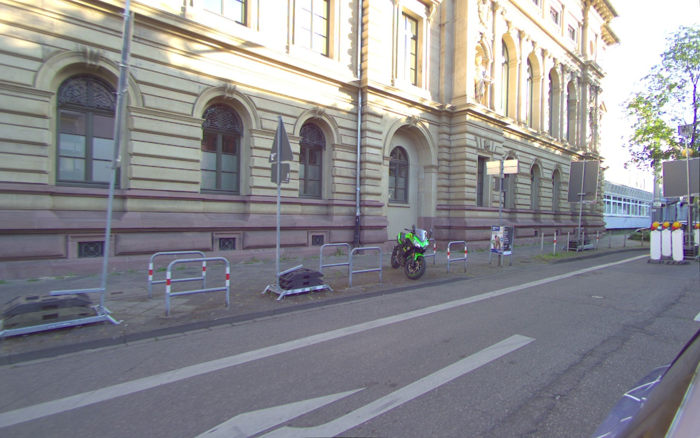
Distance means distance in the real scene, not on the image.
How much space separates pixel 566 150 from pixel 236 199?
2155cm

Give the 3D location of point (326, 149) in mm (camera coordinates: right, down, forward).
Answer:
(-626, -2142, 12327)

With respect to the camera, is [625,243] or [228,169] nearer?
[228,169]

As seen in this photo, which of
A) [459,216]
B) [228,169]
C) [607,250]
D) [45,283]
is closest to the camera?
[45,283]

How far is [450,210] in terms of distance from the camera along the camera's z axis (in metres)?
15.4

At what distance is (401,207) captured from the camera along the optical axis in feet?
48.7

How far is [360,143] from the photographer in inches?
498

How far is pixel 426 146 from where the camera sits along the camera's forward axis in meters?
15.2

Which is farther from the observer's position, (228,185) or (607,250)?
(607,250)

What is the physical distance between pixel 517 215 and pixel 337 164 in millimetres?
11356

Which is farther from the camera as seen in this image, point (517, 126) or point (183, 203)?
point (517, 126)

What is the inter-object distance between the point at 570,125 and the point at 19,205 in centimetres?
2937

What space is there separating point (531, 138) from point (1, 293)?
21.4 m

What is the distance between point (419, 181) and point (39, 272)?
1264cm

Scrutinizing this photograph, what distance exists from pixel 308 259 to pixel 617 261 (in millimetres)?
11414

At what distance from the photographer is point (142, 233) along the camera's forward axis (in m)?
8.31

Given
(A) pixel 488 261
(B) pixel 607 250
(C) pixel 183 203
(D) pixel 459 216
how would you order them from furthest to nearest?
(B) pixel 607 250
(D) pixel 459 216
(A) pixel 488 261
(C) pixel 183 203

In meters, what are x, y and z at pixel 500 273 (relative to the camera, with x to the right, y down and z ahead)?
(4.29, 1.56, 10.05)

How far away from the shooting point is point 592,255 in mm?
15489

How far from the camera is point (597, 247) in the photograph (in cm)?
1807

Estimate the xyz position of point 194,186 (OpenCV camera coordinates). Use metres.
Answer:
(-3.83, -0.69, 9.15)

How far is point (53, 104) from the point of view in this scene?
7641 mm

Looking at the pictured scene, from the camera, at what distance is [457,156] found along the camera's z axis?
1524 centimetres
